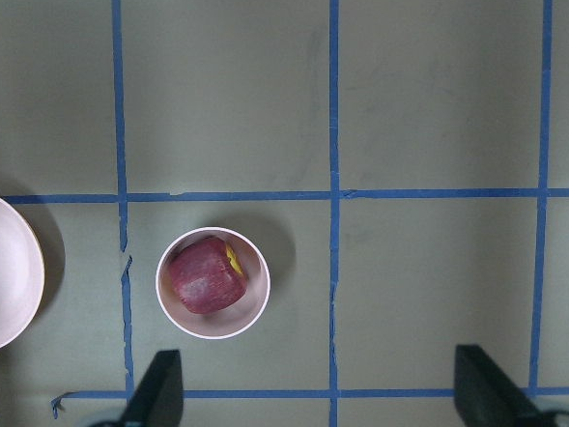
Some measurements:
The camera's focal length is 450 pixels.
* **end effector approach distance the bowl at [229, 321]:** 346 mm
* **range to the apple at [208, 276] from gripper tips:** 339 mm
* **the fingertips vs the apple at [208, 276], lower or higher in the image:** lower
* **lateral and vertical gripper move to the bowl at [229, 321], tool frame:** 76 mm left, then 123 mm down
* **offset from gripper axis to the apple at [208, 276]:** 95 mm left, then 63 mm down
